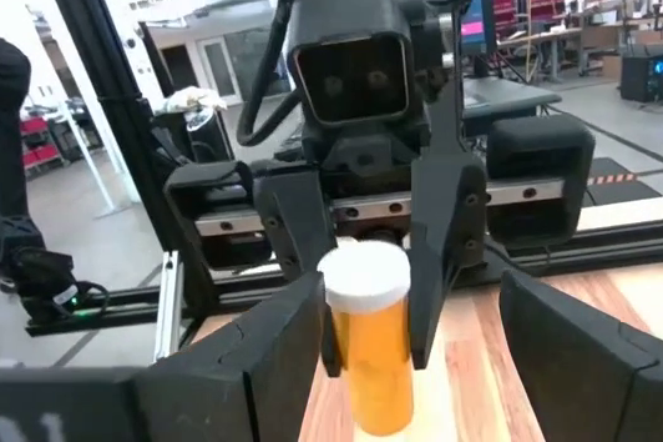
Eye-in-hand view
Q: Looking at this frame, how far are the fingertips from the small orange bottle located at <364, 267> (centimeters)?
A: 1.6 cm.
